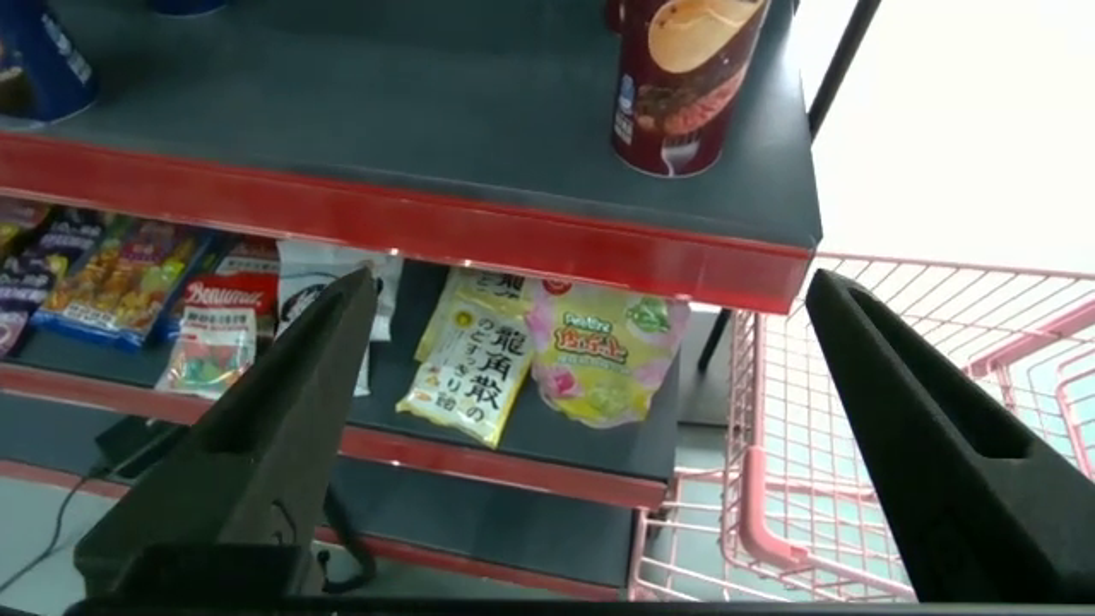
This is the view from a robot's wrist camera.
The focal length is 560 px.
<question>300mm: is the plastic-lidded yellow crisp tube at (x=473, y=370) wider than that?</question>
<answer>Nope</answer>
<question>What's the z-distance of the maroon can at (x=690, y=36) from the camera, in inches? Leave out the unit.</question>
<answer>10</answer>
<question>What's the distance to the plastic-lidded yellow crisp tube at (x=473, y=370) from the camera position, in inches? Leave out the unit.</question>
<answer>27</answer>
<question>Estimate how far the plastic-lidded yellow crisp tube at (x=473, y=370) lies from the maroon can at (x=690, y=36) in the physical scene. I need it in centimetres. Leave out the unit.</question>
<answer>50</answer>
